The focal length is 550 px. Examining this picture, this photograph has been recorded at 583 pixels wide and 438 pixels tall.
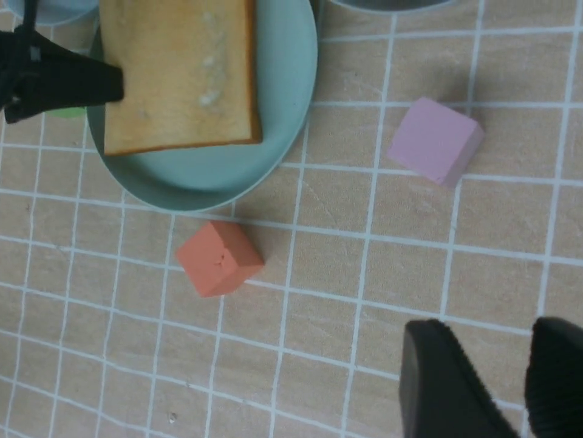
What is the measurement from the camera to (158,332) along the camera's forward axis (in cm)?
40.4

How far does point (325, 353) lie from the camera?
351mm

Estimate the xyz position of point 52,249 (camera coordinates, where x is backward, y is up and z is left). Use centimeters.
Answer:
(-45.1, -2.6, 20.0)

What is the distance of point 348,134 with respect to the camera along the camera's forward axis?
0.35 m

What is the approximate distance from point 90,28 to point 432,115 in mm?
295

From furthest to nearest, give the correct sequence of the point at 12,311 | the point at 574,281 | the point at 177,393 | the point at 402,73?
the point at 12,311, the point at 177,393, the point at 402,73, the point at 574,281

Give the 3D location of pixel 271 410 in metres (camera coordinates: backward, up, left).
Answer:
(-0.365, -0.127, 0.014)

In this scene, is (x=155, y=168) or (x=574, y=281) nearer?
(x=574, y=281)

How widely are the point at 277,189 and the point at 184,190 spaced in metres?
0.07

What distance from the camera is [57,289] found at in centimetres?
44.7

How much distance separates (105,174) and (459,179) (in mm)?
267

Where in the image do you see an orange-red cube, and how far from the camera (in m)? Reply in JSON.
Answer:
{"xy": [218, 258], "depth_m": 0.348}

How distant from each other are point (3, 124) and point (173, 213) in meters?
0.20

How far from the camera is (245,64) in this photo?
1.130ft

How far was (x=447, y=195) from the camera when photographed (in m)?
0.32

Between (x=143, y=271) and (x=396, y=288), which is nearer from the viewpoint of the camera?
(x=396, y=288)

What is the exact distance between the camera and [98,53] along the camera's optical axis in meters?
0.41

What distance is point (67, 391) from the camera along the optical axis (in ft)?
1.44
